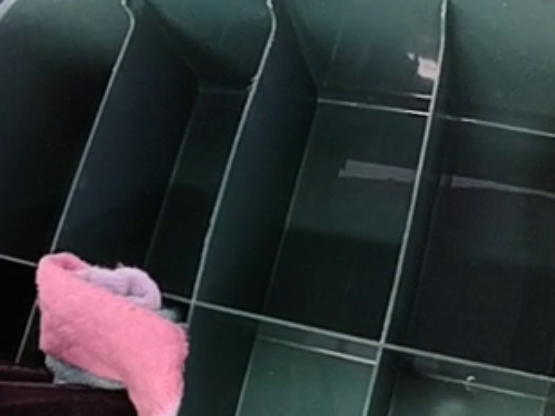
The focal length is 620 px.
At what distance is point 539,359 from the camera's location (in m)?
0.21

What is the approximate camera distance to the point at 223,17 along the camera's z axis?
23.8 centimetres

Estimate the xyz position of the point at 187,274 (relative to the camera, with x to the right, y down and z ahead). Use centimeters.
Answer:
(-3.9, 2.8, 26.5)

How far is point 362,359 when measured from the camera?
0.23m

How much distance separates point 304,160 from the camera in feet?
0.88

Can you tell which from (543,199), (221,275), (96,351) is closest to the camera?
(96,351)

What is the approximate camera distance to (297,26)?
23.0 cm

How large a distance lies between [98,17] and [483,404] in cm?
22.3

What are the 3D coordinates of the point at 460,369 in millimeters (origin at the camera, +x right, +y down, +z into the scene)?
(68, 59, 218)

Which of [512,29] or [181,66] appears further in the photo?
[181,66]

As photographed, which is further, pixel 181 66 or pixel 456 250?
pixel 181 66

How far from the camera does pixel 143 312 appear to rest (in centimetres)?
18.5

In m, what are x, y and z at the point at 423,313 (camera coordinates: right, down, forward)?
(0.057, 0.040, 0.233)

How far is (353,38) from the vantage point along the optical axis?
0.23 m

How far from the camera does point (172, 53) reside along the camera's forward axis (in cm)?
26.5

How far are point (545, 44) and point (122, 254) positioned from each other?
7.28 inches

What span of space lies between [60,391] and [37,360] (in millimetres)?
91

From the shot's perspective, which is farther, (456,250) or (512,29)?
(456,250)

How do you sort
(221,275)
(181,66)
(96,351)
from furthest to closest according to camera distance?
1. (181,66)
2. (221,275)
3. (96,351)

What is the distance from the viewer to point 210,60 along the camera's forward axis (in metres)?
0.27

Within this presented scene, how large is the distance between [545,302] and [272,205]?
4.47 inches

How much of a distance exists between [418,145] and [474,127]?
0.03 metres

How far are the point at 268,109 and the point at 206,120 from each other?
69 millimetres
